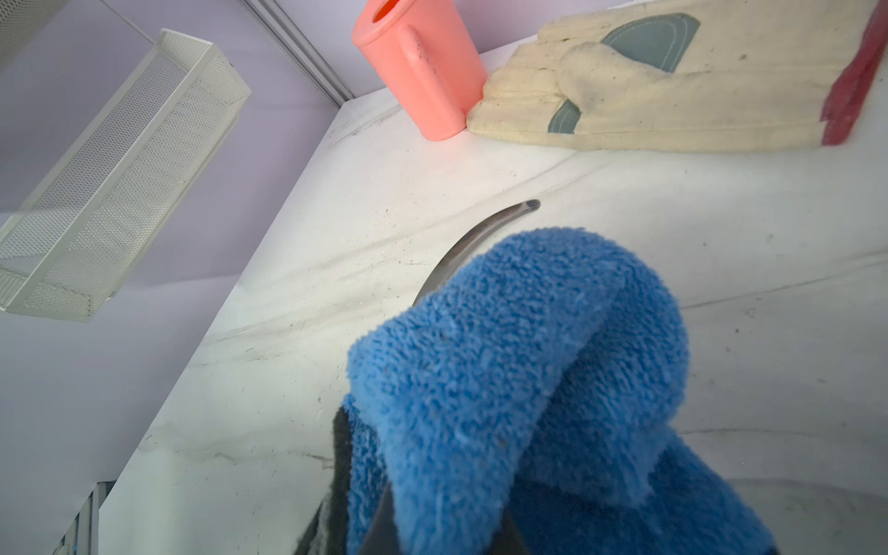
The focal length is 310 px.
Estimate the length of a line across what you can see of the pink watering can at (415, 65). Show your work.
Physical size ≈ 8.8 cm
Edges: (388, 86), (465, 27)
Apparent size = √((465 − 388)² + (86 − 27)²) = 97 px
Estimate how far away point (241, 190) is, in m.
0.542
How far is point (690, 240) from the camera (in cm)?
16.9
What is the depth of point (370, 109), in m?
0.512
